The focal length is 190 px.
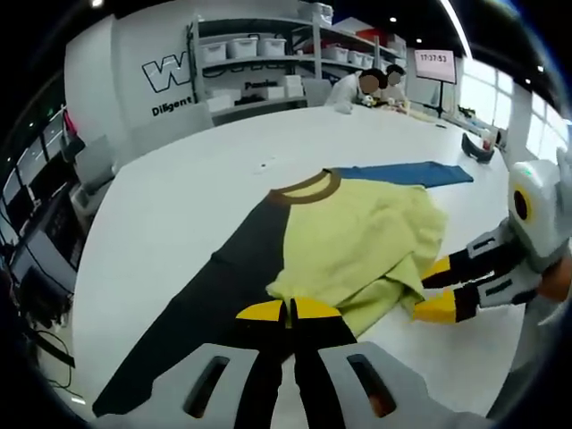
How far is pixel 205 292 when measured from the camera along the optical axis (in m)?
0.18

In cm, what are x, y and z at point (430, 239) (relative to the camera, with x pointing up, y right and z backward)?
(-2.9, 16.3, -17.5)

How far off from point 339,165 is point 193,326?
0.38 meters

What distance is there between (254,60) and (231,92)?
1.548ft

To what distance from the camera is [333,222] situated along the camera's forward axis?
0.25 meters

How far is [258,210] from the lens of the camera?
0.924 ft

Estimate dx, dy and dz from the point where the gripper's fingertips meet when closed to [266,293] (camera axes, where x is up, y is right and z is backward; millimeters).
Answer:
(-30, -21, -55)

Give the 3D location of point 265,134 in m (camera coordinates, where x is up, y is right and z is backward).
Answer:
(0.270, -0.083, -0.598)

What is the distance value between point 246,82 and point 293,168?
8.137 feet

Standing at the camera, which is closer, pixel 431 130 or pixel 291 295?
pixel 291 295

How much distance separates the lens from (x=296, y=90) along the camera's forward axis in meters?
1.99

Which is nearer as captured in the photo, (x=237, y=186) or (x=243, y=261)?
(x=243, y=261)

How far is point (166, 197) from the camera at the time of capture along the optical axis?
0.34 meters

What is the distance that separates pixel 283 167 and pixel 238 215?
16.4 centimetres

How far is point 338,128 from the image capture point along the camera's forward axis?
2.044 ft

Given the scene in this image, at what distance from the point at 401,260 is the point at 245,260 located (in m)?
0.17

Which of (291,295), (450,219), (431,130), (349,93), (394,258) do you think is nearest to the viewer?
(291,295)

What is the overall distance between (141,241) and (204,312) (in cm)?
18.6

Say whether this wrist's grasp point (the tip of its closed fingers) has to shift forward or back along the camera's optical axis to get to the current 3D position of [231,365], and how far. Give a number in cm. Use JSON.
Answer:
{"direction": "back", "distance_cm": 7.9}

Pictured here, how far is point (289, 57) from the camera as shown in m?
1.63

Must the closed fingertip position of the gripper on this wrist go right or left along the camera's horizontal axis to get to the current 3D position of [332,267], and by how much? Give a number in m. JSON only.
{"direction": "right", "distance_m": 0.036}

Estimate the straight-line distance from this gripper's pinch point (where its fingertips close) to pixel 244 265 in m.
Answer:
0.10

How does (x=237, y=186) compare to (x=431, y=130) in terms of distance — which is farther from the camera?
(x=431, y=130)

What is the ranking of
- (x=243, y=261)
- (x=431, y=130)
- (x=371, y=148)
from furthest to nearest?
(x=431, y=130) > (x=371, y=148) > (x=243, y=261)

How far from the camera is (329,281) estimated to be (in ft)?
0.45

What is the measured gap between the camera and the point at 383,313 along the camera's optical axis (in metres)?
0.15

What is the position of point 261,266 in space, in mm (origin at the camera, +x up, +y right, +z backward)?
(-59, -33, -206)
